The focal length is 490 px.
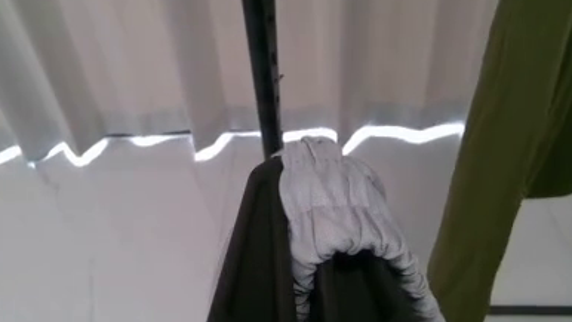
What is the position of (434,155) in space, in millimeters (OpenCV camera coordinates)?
(396, -13, 1361)

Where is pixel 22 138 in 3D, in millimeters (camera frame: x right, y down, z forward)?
(-764, -64, 1344)

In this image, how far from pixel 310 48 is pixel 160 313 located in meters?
0.749

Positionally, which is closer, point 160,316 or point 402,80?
point 160,316

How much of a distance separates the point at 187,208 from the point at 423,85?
708mm

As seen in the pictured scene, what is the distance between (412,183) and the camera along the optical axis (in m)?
1.281

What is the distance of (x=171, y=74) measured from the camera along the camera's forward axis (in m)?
1.303

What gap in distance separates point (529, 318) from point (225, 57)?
925 millimetres

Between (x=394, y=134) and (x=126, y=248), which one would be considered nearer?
(x=126, y=248)

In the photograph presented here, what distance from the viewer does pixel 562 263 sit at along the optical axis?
1.097 m

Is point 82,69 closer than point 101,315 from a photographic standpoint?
No

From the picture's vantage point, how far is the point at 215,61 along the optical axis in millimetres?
1305

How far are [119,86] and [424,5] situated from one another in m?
0.820

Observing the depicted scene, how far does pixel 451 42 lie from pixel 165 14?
717 millimetres

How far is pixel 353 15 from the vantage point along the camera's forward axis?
3.964 feet

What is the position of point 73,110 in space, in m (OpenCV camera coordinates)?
(-0.606, -0.142, 1.333)

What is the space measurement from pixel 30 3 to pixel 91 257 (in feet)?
2.092

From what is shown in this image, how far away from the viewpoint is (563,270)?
3.543 feet

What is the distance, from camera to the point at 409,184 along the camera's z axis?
4.202 feet

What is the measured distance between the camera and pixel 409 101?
4.546 ft

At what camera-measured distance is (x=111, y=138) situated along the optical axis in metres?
1.430
